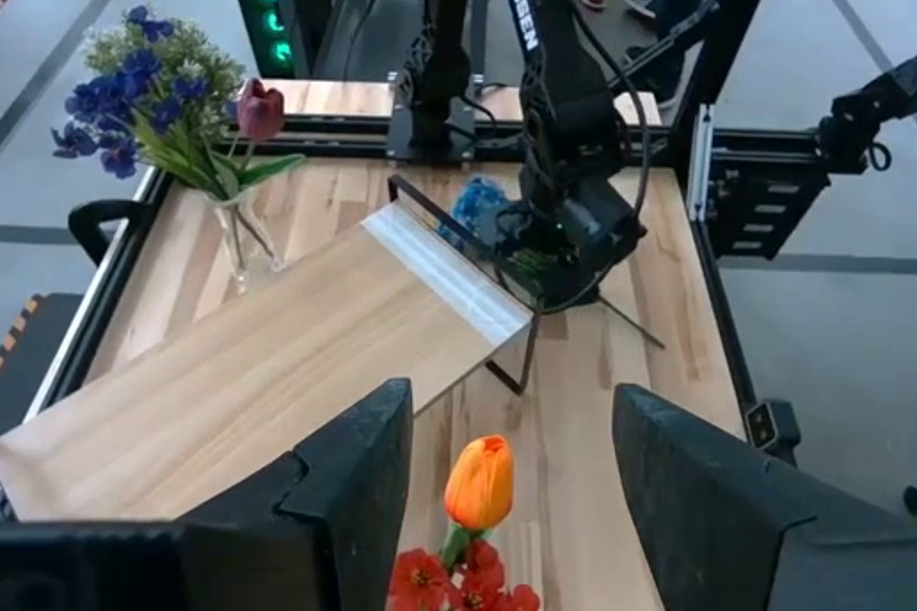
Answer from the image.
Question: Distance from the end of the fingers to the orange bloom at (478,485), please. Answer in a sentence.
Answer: Distance from the claw tips to the orange bloom at (478,485) is estimated at 17.3 centimeters.

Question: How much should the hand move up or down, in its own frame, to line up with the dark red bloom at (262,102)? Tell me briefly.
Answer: Shift 5.7 centimeters up.

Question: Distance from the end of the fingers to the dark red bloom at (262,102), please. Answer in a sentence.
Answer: Distance from the claw tips to the dark red bloom at (262,102) is estimated at 40.5 centimeters.

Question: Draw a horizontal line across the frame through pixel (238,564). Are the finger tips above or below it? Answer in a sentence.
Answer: The finger tips appear above pixel (238,564) in the frame.

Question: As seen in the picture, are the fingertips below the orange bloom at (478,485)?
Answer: No.

